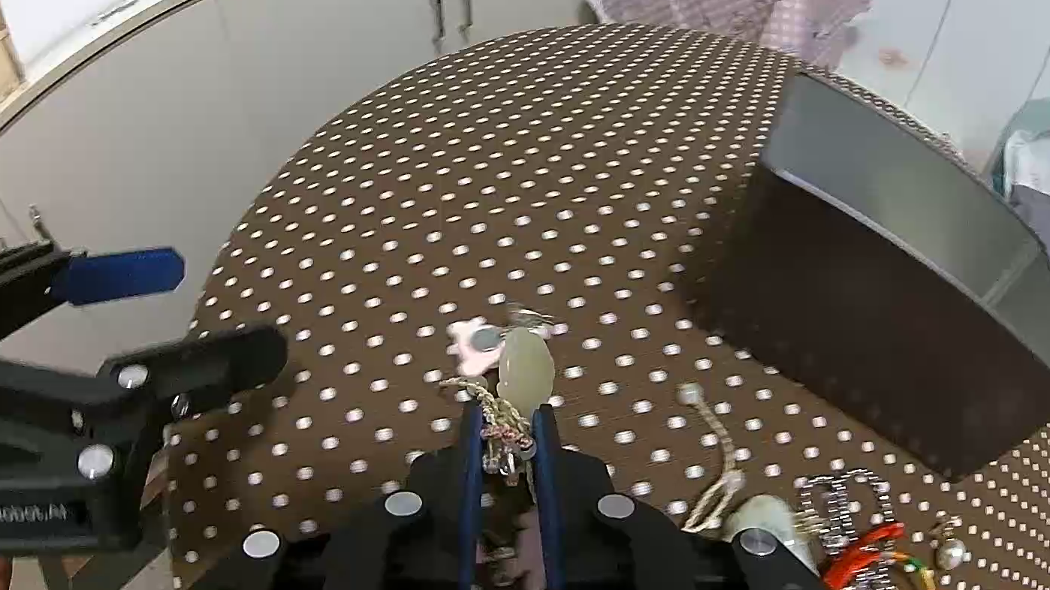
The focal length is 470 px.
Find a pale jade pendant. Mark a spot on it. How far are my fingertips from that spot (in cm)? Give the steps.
Where the fingertips would meet: pixel (507, 430), depth ≈ 12.9 cm
Pale jade pendant: pixel (525, 367), depth ≈ 13.3 cm
Forward = object depth − fingertip depth = 13.3 − 12.9 = 0.4 cm
Right of the fingertips ≈ 0.5 cm
Down from the fingertips ≈ -1.8 cm
Straight-line distance = √(forward² + right² + down²) = √(0.4² + 0.5² + (-1.8)²) = 1.9 cm
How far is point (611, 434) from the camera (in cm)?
12.8
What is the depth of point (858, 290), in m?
0.098
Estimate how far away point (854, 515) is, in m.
0.105
